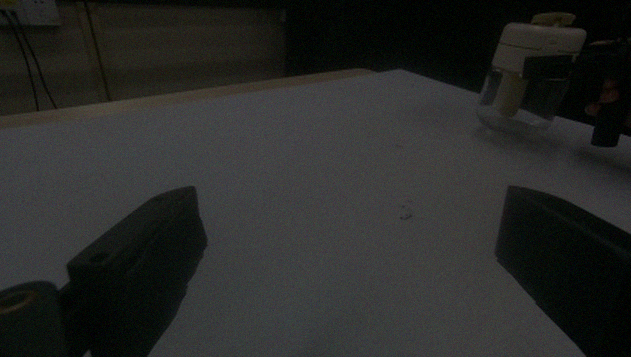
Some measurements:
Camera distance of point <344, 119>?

417 mm

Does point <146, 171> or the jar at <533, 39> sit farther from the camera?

The jar at <533, 39>

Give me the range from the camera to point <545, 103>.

364 mm

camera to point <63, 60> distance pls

1167 mm

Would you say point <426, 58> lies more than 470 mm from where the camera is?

Yep

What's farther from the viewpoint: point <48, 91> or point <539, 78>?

Point <48, 91>

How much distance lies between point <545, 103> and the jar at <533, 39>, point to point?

73 mm

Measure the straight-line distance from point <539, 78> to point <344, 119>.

215 mm

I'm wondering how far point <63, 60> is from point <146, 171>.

1258 mm

